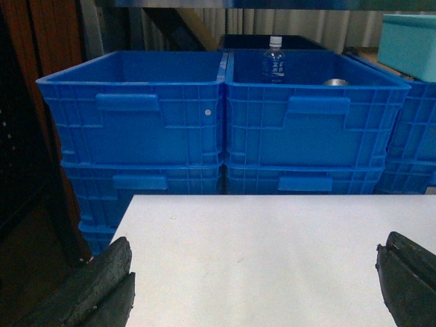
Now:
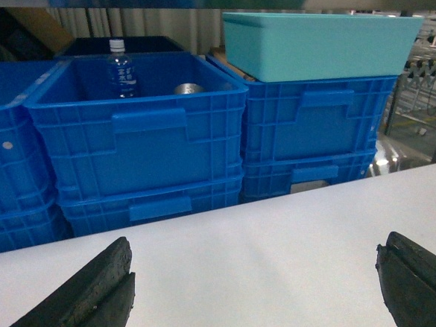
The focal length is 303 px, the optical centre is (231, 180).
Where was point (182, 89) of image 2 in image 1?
[332, 83]
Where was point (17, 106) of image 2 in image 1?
[221, 83]
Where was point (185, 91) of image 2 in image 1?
[334, 85]
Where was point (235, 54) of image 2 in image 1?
[392, 54]
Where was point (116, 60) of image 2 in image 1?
[272, 54]
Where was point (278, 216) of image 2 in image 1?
[416, 211]
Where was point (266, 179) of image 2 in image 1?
[402, 177]
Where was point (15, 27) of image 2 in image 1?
[180, 24]
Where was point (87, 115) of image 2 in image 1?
[270, 95]
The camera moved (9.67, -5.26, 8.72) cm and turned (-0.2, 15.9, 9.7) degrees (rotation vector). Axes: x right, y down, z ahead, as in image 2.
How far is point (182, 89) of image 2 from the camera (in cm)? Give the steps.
Same point in image 1: (332, 83)
Lens distortion: small
With the camera's turn undone = (332, 83) rotated by (0.2, -15.9, -9.7) degrees = (228, 78)
Parallax in x = 228 - 182 = 46 px
Pixels from centre = 228 - 231 = -3 px
Depth = (focal length · move right - pixels from centre · move ahead) / parallax = (303 · 9.67 - (-3) · 8.72) / 46 = (2930.01 - (-26.16)) / 46 = 2956.17 / 46 = 64.3 cm
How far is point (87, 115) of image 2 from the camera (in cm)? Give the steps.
Same point in image 1: (270, 95)
Lens distortion: small
With the camera's turn undone = (270, 95) rotated by (0.2, -15.9, -9.7) degrees = (171, 95)
Parallax in x = 171 - 87 = 84 px
Pixels from centre = 171 - 231 = -60 px
Depth = (focal length · move right - pixels from centre · move ahead) / parallax = (303 · 9.67 - (-60) · 8.72) / 84 = (2930.01 - (-523.2)) / 84 = 3453.21 / 84 = 41.1 cm
